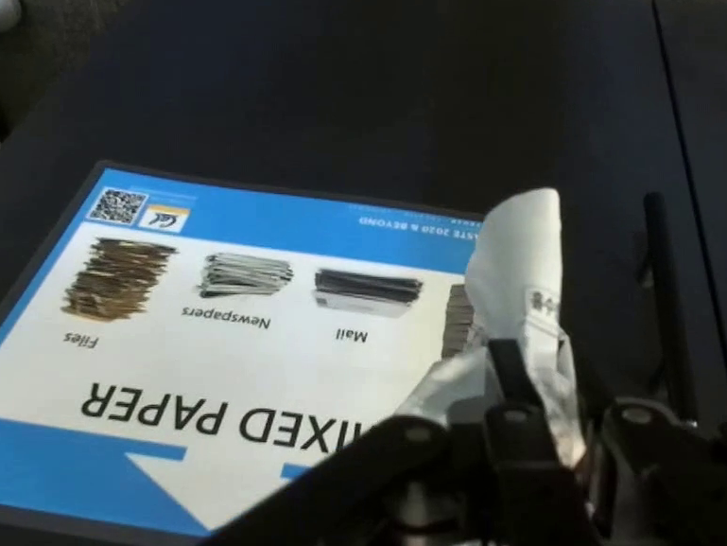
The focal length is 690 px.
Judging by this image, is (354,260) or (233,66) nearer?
(354,260)

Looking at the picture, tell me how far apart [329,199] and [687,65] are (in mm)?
339

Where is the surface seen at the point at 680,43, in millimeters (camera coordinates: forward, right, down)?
(587, 273, -199)

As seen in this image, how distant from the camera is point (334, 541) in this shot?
9.5cm

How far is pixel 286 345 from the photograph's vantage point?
0.360m

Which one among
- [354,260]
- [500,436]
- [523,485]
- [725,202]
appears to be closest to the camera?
[523,485]

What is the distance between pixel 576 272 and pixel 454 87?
20.1 centimetres

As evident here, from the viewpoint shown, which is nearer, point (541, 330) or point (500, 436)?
point (500, 436)

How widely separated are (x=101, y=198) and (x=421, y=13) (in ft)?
1.074

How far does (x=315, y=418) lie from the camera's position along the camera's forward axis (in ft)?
1.084

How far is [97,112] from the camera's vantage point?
1.624 feet

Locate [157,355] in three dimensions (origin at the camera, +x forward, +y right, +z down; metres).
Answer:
(0.355, -0.103, 0.041)

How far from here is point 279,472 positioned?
0.312 meters

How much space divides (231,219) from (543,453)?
33.6 cm

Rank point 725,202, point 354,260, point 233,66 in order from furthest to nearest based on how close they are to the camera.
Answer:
point 233,66 → point 725,202 → point 354,260

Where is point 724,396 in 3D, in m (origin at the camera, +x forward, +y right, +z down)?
(0.338, 0.183, 0.062)

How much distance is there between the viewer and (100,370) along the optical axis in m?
0.349

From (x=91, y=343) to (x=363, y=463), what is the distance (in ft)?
0.935

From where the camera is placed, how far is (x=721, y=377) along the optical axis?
1.133ft

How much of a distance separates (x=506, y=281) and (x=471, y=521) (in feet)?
0.214

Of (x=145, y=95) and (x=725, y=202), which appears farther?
(x=145, y=95)

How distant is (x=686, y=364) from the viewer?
0.317 meters

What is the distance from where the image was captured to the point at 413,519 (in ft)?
0.386
